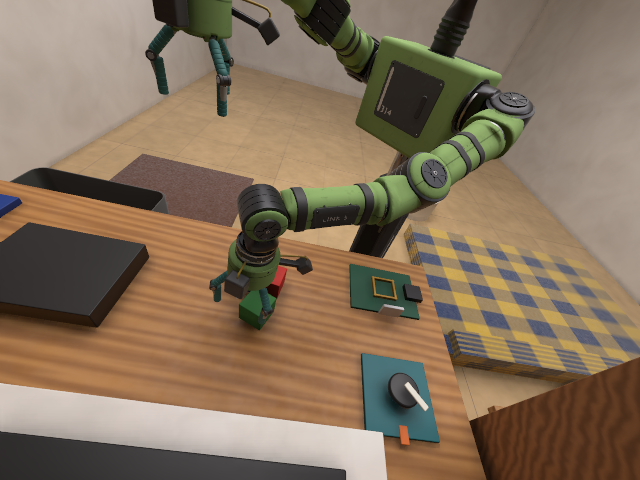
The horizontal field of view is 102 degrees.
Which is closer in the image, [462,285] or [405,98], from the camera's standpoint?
[405,98]

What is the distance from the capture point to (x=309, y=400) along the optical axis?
18.78 inches

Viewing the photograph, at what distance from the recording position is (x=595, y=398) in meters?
0.342

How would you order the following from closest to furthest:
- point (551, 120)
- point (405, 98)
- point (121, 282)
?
point (121, 282) < point (405, 98) < point (551, 120)

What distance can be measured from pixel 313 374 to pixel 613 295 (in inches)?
125.22

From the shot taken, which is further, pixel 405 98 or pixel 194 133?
pixel 194 133

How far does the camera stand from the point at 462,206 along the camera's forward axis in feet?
9.374

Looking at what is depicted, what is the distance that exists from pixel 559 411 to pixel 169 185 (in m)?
2.316

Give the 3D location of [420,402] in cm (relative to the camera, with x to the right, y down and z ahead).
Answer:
(17.8, 28.9, 46.3)

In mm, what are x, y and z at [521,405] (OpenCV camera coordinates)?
(337, 277, 435)

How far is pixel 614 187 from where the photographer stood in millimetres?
2650

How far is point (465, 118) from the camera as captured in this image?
60.9 centimetres

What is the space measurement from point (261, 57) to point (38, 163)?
412.4cm

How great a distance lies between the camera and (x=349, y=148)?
327.8 centimetres

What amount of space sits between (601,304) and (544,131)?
273.4 cm

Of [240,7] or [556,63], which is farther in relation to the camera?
[240,7]

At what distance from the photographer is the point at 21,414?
0.288 meters

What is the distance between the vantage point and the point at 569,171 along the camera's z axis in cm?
313.5

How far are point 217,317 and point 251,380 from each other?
0.485ft

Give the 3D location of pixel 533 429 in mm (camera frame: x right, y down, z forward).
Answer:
(335, 298, 409)

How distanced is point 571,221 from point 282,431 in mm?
3993

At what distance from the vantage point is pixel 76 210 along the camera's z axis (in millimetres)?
662

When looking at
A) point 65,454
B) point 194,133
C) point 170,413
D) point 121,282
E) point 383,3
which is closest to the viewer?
point 65,454
